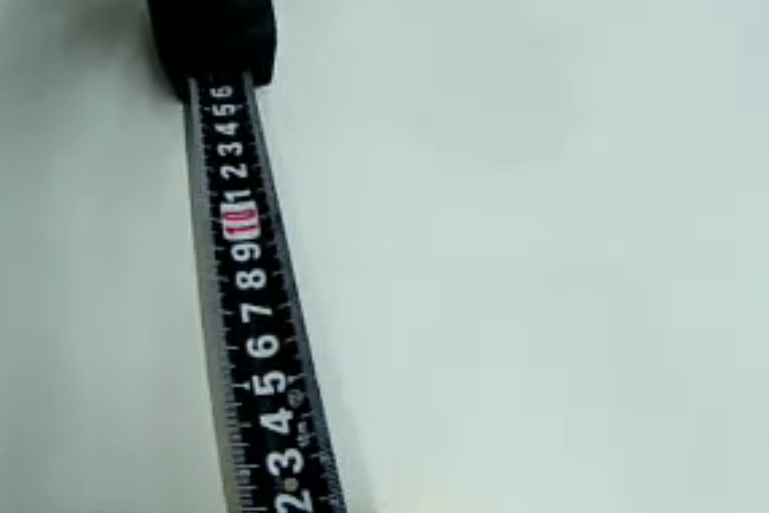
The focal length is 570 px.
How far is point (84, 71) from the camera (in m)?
0.224
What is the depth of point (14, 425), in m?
0.142
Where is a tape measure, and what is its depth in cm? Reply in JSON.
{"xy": [280, 455], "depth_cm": 12.7}
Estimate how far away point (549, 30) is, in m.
0.229
